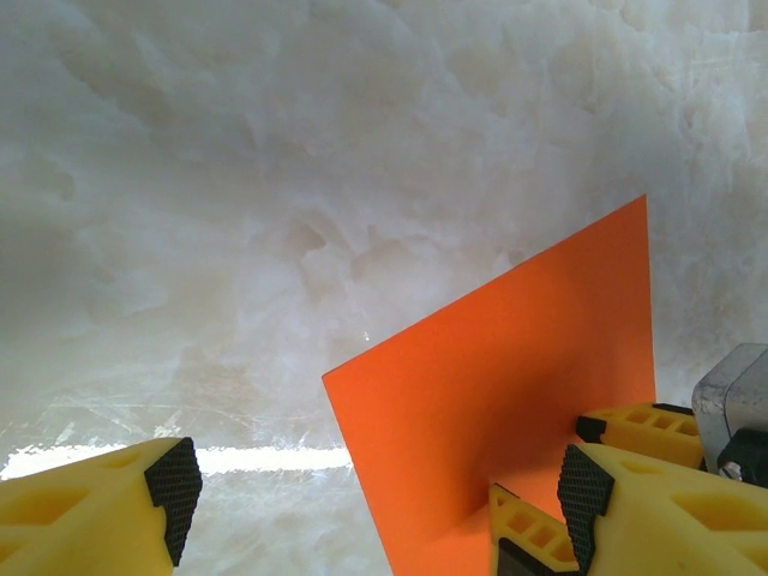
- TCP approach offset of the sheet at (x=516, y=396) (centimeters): 10.7
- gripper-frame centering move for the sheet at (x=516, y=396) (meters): right: 0.064, down: 0.068
